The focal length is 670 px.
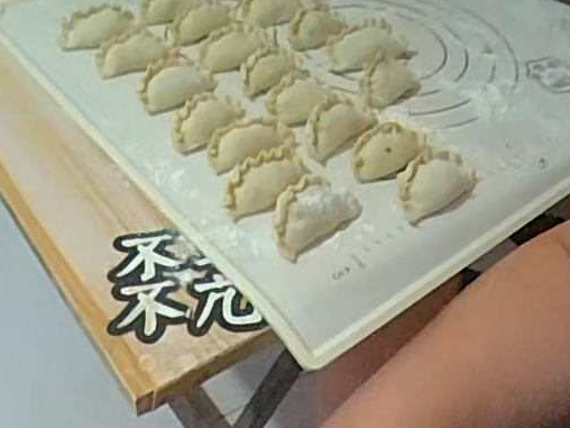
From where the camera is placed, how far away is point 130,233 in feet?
1.212

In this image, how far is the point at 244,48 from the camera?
19.48 inches

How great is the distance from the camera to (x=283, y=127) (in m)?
0.426

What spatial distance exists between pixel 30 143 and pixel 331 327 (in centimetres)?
21.3

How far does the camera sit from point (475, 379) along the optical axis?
1.047ft

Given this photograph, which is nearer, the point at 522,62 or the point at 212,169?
the point at 212,169

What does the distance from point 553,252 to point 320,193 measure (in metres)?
0.135

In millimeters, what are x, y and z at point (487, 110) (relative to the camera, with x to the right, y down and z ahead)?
(145, -74, 477)

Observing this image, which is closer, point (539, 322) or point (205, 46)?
point (539, 322)

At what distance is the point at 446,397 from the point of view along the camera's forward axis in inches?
12.26

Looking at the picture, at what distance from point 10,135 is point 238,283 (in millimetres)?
178

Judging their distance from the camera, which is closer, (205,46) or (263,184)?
(263,184)

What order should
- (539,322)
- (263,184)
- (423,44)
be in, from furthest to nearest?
(423,44) > (263,184) > (539,322)

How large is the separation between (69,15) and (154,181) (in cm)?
19.0

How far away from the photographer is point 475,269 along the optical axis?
385 millimetres

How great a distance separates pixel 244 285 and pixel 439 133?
0.187m

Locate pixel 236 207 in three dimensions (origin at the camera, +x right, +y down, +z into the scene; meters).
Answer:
(-0.027, -0.004, 0.376)

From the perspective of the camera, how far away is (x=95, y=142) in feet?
1.358

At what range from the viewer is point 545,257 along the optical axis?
36.9cm

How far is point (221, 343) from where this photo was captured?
319mm

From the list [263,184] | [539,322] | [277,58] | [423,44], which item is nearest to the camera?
[539,322]

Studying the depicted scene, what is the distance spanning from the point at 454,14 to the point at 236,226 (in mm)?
327

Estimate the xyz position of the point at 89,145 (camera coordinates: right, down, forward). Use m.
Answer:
(-0.117, -0.041, 0.410)
